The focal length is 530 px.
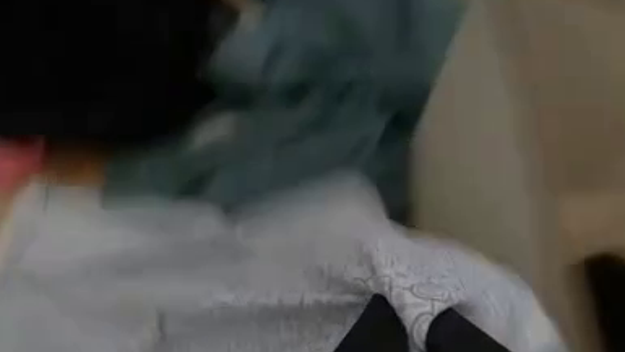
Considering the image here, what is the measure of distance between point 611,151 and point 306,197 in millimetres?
227

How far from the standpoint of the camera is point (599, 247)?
1.303 ft

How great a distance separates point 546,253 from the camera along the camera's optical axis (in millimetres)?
205

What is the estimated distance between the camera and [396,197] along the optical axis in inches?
15.53

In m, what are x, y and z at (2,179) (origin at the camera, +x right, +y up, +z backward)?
(-0.228, -0.004, -0.407)

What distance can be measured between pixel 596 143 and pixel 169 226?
313 millimetres

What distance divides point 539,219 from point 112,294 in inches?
10.52

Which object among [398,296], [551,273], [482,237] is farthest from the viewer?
[482,237]

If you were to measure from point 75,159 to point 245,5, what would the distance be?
19.5cm

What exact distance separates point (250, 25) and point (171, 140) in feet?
0.348

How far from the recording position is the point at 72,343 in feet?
1.056

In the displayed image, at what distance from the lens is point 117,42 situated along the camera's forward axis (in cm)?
41.9

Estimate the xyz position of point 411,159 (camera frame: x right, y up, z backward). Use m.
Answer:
(0.078, 0.012, -0.407)

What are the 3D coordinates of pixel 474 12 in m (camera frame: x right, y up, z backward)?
(0.095, 0.095, -0.306)

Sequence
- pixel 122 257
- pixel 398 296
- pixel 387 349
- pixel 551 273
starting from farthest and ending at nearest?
pixel 122 257
pixel 551 273
pixel 398 296
pixel 387 349

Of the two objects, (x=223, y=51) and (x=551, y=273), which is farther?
(x=223, y=51)

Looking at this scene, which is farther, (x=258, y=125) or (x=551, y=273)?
(x=258, y=125)

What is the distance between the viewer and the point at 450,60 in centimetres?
34.1

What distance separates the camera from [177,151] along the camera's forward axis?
16.40 inches

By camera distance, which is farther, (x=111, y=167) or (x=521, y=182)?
(x=111, y=167)

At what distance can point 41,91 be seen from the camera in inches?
16.21

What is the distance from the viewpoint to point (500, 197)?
25.0cm

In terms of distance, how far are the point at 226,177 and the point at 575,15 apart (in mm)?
255
